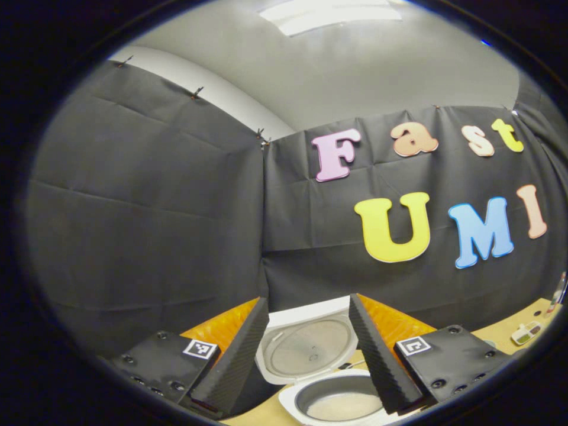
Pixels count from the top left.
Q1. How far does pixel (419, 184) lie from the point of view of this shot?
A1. Its depth is about 70.1 cm.

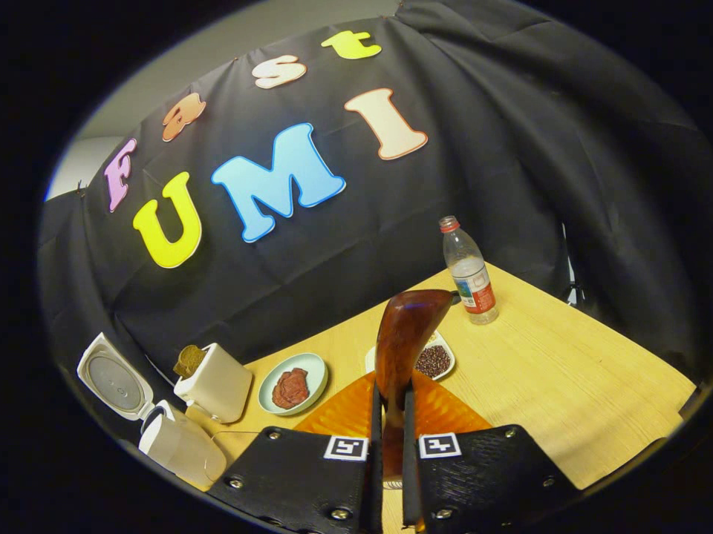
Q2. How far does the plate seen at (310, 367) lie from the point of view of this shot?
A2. Its depth is about 50.1 cm.

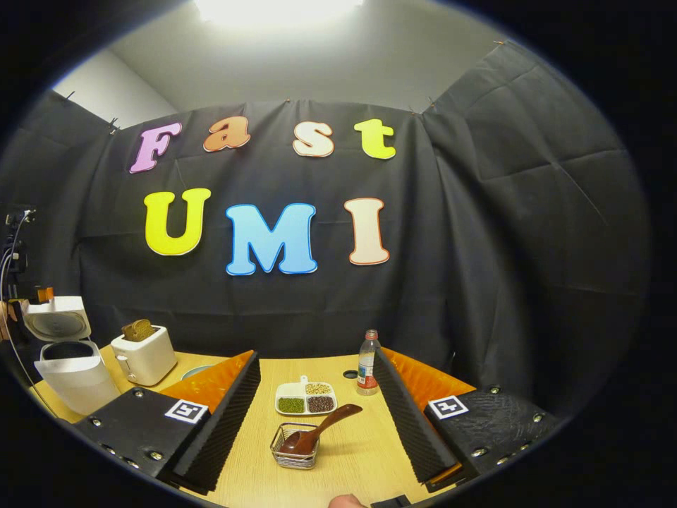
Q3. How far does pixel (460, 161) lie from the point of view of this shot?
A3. Its depth is about 81.1 cm.

